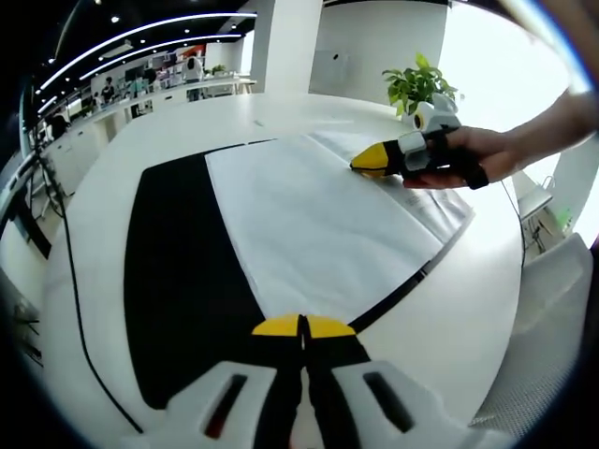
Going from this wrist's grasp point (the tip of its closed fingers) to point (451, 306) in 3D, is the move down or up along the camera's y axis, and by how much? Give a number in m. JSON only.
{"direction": "down", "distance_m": 0.020}

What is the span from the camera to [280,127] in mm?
402

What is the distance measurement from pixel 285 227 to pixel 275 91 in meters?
2.89

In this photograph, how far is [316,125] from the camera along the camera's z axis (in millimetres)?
441

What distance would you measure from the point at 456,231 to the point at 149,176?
0.45 m

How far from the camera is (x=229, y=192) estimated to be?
0.21 meters

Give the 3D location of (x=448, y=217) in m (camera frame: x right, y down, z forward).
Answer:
(0.204, -0.010, 0.220)

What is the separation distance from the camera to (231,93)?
3.06 meters

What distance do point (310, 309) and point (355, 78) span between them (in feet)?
10.81

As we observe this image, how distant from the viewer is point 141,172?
0.768 feet

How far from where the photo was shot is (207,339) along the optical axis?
0.10 meters

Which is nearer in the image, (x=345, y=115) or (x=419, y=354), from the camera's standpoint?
(x=419, y=354)

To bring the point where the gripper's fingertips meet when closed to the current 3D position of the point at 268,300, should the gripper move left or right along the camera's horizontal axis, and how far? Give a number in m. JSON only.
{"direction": "left", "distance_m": 0.028}

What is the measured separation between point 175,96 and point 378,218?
2325mm

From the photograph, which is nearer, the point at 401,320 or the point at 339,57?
the point at 401,320

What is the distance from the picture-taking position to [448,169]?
0.19 m

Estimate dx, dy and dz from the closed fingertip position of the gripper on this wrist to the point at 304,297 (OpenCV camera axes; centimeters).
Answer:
(-0.2, -0.6, 1.9)

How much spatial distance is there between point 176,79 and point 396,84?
14.913 feet

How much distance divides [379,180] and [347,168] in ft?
0.16

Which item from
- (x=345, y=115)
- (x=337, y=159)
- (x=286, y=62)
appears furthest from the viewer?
(x=286, y=62)

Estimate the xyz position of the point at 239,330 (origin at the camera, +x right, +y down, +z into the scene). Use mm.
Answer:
(-42, 70, 113)

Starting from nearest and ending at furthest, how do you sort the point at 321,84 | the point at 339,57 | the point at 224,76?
the point at 339,57
the point at 321,84
the point at 224,76

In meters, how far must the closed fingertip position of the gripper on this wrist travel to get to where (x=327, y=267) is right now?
0.05

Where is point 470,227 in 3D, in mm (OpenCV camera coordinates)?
(268, 5, 230)

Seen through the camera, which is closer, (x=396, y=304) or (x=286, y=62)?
(x=396, y=304)

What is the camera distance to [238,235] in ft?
0.56

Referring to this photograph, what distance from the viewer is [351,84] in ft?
8.04
